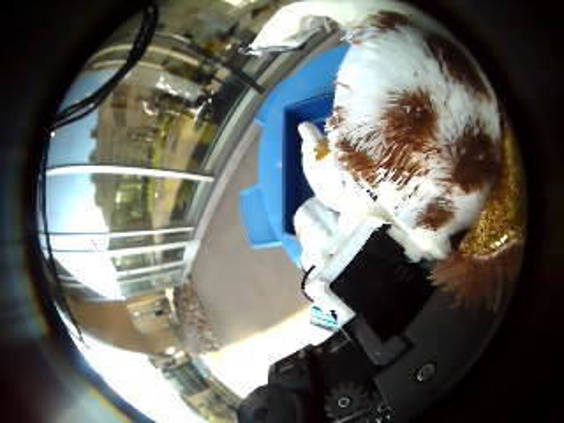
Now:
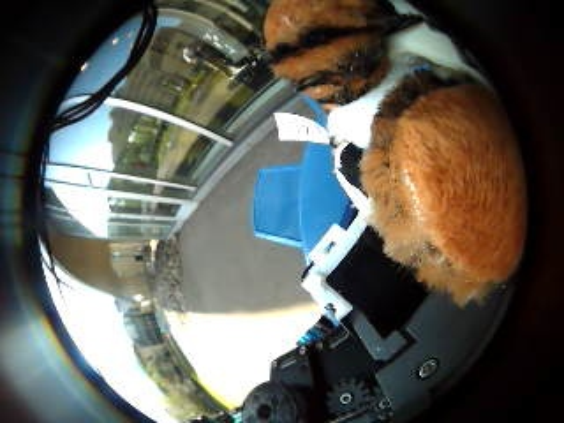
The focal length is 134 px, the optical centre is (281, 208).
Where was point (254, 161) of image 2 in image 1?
[237, 187]
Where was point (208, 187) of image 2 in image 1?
[205, 223]
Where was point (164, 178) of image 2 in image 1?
[161, 227]
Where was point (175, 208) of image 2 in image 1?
[180, 252]
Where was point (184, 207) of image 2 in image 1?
[188, 248]
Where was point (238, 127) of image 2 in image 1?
[214, 162]
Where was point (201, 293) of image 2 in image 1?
[229, 323]
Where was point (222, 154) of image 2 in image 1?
[208, 190]
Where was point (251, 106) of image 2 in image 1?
[219, 140]
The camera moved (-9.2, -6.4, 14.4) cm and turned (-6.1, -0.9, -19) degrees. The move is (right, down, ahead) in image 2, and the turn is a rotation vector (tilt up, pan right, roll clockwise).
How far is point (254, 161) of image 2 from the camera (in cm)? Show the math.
In image 1: (237, 187)
Lens distortion: small
Without the rotation = (237, 187) rotated by (6.1, 0.9, 19) degrees = (250, 159)
Parallax in x = 250 - 254 = -4 px, too small to triangulate
Depth by eye ≈ 157.8 cm
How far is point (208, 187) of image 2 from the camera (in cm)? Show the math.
In image 1: (205, 223)
Lens distortion: too large to triangulate
Depth by eye ≈ 200.6 cm
